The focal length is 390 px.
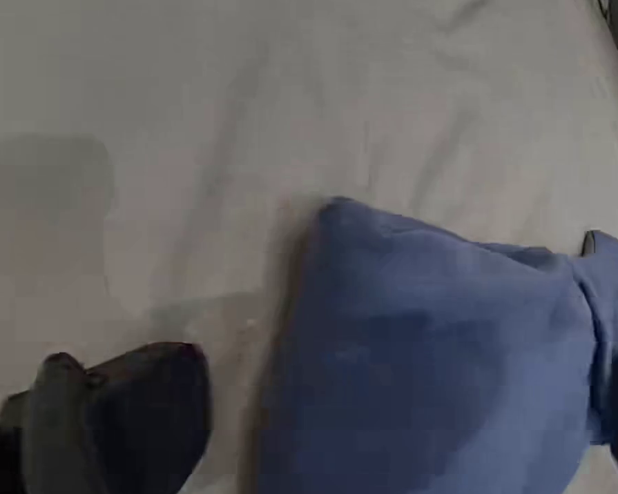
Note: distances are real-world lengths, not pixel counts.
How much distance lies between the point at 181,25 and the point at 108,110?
0.132 feet

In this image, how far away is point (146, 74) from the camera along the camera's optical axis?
0.357ft

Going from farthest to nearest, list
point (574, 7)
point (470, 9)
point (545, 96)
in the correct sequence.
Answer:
point (574, 7) → point (545, 96) → point (470, 9)

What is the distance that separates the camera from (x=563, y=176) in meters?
0.26

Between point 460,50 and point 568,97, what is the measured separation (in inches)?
7.98

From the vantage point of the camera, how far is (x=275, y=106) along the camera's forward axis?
133 mm

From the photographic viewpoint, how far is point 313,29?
148 millimetres

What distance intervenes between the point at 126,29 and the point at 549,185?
272mm

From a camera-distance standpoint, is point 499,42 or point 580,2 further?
point 580,2

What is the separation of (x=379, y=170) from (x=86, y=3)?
0.408ft

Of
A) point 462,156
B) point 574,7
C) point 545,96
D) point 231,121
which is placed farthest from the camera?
point 574,7

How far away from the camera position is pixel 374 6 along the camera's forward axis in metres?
0.17

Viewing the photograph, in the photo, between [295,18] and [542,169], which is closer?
[295,18]

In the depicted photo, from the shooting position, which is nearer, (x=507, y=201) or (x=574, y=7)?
(x=507, y=201)

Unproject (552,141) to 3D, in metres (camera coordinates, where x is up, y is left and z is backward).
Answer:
(0.081, -0.194, -0.264)

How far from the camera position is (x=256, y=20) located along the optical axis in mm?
133

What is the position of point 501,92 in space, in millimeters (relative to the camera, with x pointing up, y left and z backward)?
(105, -131, -231)

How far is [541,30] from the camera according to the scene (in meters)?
0.32

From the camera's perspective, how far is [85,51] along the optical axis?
0.320 feet

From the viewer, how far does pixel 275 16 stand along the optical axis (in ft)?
0.45

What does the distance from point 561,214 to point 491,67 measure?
0.403 ft

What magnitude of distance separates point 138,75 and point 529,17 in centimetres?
38.4

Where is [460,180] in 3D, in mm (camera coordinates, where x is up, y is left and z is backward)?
(32, -75, -184)
